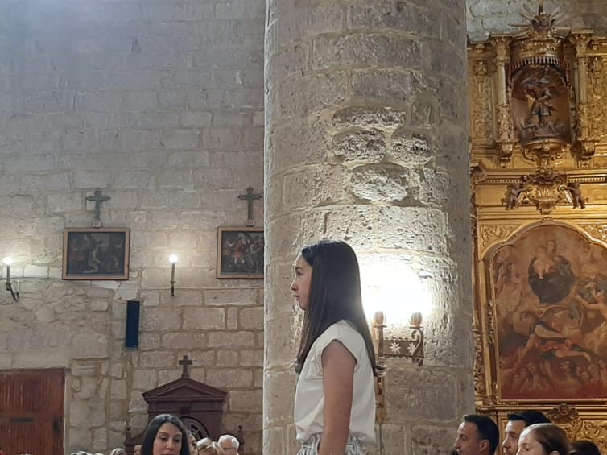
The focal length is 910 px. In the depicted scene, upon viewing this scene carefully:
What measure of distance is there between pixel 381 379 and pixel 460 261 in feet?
2.53

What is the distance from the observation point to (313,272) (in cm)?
314

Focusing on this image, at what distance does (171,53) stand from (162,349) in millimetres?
3939

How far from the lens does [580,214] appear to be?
440 inches

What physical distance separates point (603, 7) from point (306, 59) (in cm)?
878

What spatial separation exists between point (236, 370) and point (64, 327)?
2.22 meters

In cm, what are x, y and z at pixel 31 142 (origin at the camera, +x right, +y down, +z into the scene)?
(-356, -111, 1189)

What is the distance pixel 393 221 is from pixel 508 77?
24.1 feet

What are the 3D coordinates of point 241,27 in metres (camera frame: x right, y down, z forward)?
(-0.83, -2.65, 12.24)

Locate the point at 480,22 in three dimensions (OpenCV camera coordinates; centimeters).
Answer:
(237, -275, 1250)

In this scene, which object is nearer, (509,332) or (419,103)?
(419,103)

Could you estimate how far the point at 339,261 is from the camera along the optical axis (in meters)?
3.15

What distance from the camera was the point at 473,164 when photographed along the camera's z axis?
1113cm

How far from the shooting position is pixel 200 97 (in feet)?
39.5

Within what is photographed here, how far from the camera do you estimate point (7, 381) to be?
11165 mm

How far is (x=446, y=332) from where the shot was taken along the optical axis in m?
4.74

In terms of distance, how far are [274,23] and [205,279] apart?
6.60 meters

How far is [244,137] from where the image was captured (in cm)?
1193

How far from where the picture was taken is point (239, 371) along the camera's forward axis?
36.8 feet

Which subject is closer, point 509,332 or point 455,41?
point 455,41

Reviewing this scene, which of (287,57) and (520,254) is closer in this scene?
(287,57)
